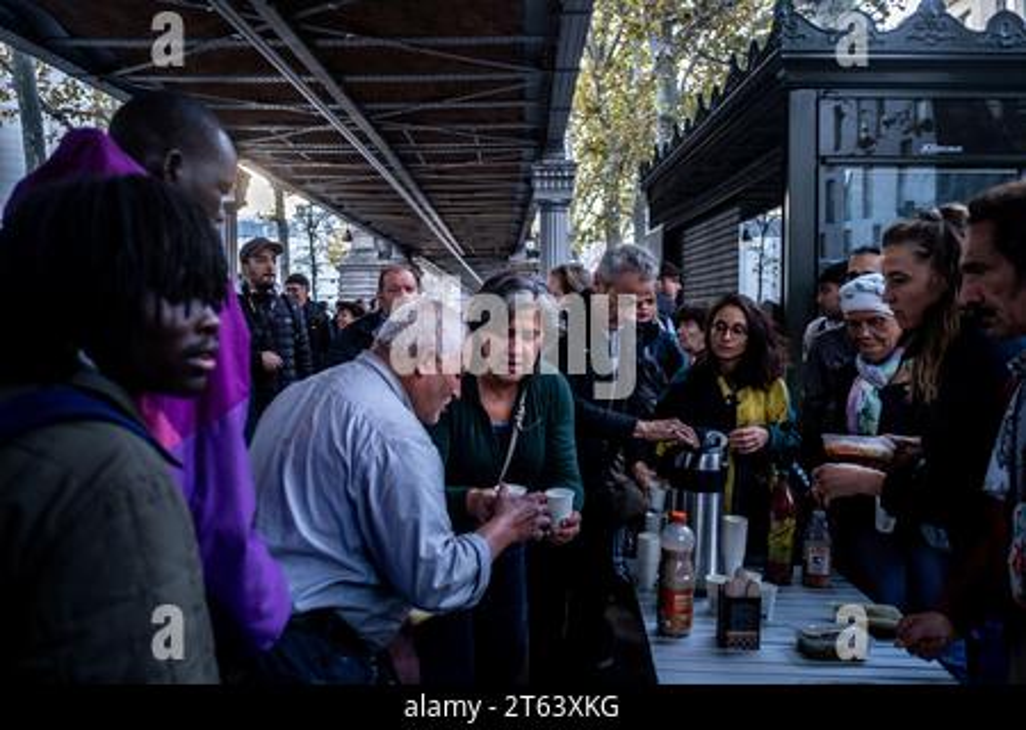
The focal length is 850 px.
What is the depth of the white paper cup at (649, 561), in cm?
272.3
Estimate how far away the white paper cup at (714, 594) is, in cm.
248.8
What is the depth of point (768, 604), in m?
2.418
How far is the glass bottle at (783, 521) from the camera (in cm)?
275.4
